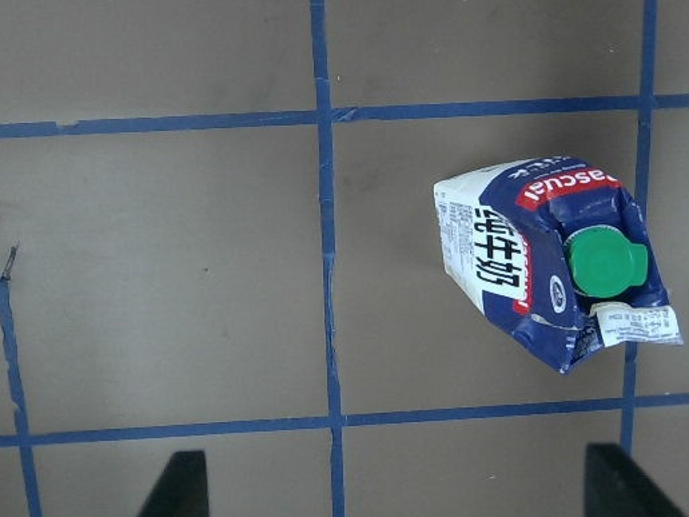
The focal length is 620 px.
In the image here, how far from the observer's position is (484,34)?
1.416ft

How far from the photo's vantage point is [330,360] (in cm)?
48.5

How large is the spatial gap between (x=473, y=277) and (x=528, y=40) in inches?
7.29

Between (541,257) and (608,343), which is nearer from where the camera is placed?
(608,343)

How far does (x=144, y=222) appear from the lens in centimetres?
45.4

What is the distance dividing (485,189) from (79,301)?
310 millimetres

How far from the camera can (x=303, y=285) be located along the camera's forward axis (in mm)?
470

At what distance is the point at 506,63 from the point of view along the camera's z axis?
0.437 metres

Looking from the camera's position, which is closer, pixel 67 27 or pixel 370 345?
pixel 67 27

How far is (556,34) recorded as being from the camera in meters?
0.433

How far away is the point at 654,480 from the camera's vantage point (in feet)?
1.715

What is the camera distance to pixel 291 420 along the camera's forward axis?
1.628 ft

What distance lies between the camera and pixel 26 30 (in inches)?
16.51

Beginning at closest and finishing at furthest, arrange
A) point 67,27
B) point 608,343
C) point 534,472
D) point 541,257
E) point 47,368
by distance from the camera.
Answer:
point 608,343
point 541,257
point 67,27
point 47,368
point 534,472

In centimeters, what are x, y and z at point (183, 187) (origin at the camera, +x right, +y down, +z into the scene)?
(-11.7, -5.2, 44.9)

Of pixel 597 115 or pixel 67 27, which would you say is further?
pixel 597 115

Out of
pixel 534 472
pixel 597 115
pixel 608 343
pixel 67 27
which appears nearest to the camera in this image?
pixel 608 343

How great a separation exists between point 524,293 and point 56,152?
33.4 cm

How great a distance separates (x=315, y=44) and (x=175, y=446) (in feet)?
1.076

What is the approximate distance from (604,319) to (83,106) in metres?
0.364

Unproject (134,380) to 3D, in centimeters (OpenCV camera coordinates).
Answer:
(-16.2, 9.4, 48.3)

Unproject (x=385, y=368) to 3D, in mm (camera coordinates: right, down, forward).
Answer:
(32, 86, 489)

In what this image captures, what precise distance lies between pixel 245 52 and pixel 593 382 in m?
0.371
